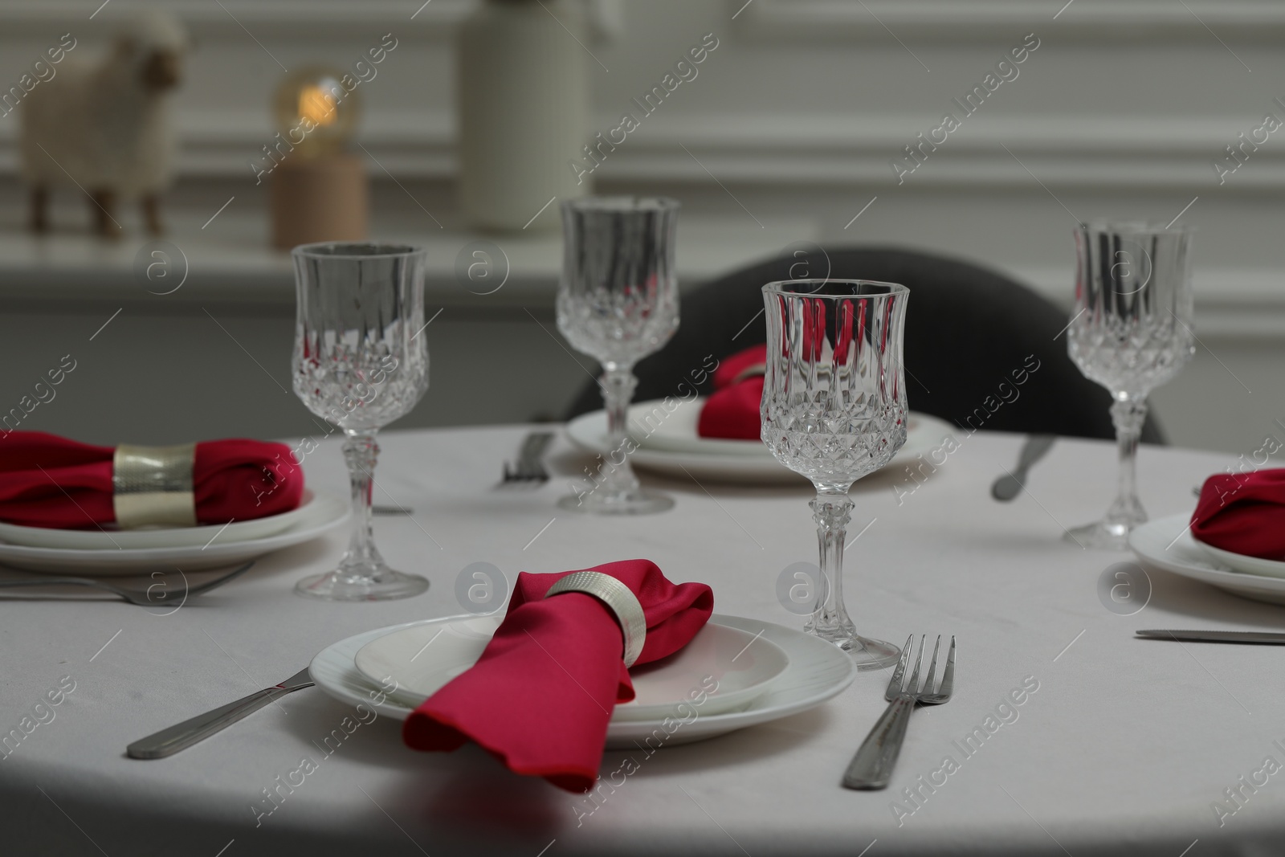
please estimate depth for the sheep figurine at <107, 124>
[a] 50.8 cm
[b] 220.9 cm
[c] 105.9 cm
b
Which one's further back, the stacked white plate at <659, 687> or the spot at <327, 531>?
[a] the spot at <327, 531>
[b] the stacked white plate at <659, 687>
a
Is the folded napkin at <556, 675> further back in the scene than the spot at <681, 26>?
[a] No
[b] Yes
a
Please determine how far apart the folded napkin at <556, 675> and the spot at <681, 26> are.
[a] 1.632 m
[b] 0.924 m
a
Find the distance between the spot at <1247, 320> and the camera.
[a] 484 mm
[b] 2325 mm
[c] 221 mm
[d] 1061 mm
b
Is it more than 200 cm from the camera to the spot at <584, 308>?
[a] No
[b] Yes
a
